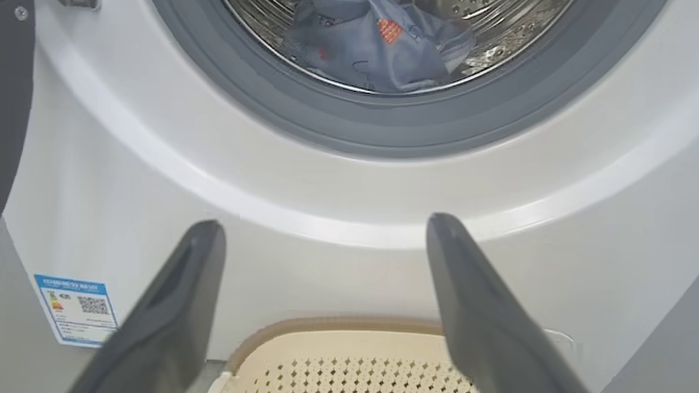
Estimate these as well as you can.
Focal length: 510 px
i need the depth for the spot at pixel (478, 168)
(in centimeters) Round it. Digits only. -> 38
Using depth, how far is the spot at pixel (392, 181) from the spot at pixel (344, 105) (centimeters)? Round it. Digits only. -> 7
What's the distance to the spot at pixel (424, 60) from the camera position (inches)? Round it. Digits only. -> 16
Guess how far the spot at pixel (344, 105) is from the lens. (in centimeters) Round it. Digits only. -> 37
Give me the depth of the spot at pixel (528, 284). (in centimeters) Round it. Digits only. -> 44
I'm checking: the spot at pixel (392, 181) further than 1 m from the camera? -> No
